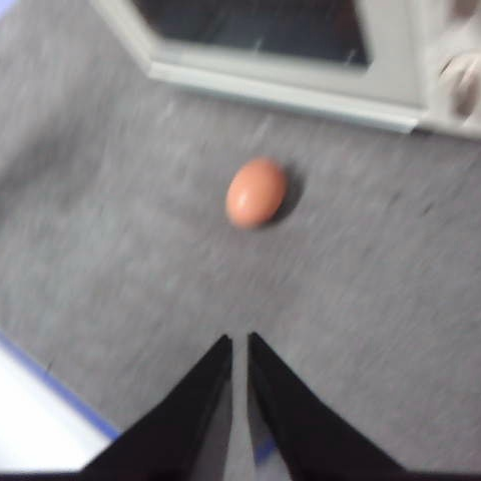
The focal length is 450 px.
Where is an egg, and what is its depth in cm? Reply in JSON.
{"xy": [257, 187], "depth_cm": 35.0}
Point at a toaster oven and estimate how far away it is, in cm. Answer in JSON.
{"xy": [460, 67], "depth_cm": 26.6}
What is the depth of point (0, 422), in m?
0.382
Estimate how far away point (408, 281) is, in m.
0.308
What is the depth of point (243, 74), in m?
0.409
